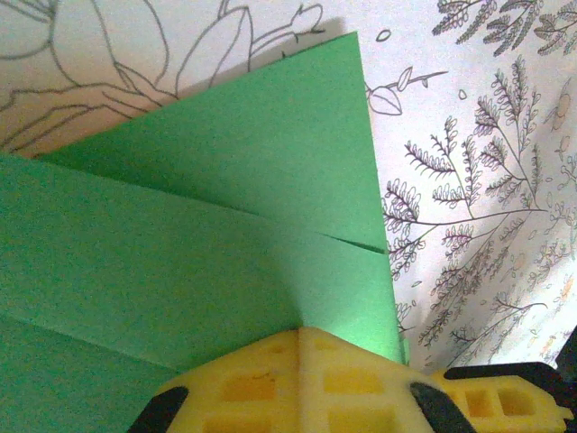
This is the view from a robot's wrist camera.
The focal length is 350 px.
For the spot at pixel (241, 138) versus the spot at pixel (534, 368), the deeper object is the spot at pixel (534, 368).
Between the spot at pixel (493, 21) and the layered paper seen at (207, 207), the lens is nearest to the layered paper seen at (207, 207).
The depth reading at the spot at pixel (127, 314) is 6.2 cm.
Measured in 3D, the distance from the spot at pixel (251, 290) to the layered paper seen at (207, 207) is 2.2 cm.
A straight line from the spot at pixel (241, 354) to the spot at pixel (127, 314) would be 2.6 cm long.
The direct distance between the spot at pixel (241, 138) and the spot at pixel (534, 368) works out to 14.0 cm.
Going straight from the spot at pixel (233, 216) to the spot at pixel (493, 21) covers 9.0 cm.
